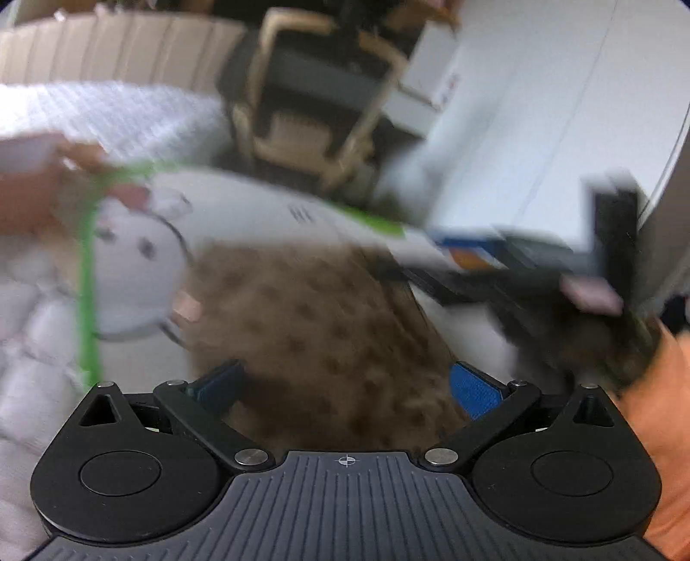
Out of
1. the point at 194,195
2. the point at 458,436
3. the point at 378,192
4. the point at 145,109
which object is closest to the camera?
the point at 458,436

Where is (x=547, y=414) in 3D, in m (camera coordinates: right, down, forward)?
(0.062, 0.038, 0.078)

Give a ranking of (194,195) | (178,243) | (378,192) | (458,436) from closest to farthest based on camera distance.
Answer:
(458,436), (178,243), (194,195), (378,192)

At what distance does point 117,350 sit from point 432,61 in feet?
5.785

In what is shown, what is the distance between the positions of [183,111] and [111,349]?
0.879 metres

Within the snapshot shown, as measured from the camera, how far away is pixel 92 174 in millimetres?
351

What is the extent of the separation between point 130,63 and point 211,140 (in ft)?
2.710

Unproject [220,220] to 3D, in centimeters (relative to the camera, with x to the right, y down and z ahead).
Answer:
(-13.8, -7.5, 33.8)

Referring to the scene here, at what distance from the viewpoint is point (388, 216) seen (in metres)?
1.811

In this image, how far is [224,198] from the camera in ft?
1.221

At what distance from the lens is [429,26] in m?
1.193

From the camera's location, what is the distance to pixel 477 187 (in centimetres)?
115.2

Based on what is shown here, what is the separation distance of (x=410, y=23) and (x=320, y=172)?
1260 mm

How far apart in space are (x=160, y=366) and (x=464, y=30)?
6.194 feet

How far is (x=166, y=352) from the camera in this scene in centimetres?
20.8

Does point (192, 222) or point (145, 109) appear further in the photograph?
point (145, 109)

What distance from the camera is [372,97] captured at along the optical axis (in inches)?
36.98

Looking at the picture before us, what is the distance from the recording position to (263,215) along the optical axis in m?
0.373

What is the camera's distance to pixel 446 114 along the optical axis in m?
1.366

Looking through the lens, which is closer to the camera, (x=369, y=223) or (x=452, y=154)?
(x=369, y=223)

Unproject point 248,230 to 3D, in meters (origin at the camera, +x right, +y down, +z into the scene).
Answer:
(-0.105, -0.063, 0.343)

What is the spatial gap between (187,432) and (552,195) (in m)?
1.055

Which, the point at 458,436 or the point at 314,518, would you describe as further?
the point at 458,436
